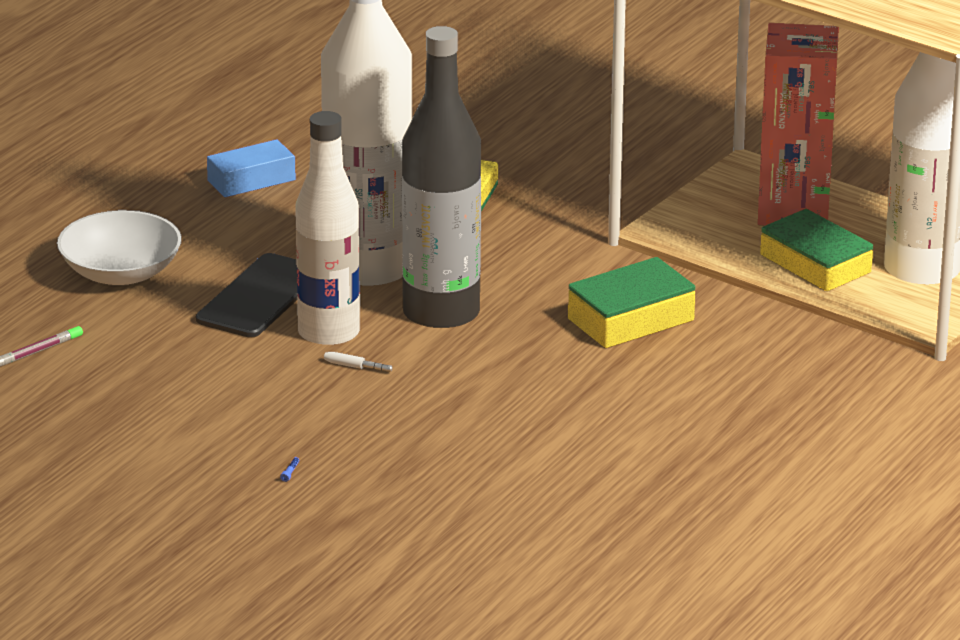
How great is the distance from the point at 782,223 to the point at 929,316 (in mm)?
189

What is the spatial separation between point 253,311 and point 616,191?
0.391 metres

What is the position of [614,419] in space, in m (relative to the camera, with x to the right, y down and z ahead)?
(0.126, 0.093, 3.789)

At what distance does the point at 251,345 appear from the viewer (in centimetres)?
390.2

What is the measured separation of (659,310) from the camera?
391.4 cm

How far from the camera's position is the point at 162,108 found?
14.196 feet

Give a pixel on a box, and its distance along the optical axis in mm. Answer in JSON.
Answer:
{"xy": [797, 120], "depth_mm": 4028}

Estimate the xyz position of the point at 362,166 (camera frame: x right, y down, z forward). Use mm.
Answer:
(-115, -150, 3935)

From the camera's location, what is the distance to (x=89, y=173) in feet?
13.780

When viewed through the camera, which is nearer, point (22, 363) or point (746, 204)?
point (22, 363)

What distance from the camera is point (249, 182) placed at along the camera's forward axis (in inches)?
163.88

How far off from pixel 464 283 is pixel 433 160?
14.2 centimetres

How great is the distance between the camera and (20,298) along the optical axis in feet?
13.048

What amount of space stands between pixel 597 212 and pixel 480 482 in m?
0.525

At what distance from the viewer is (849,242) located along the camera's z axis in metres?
3.998

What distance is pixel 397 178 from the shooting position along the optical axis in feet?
12.977

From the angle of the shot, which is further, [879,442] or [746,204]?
[746,204]

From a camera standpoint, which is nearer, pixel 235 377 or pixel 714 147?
pixel 235 377
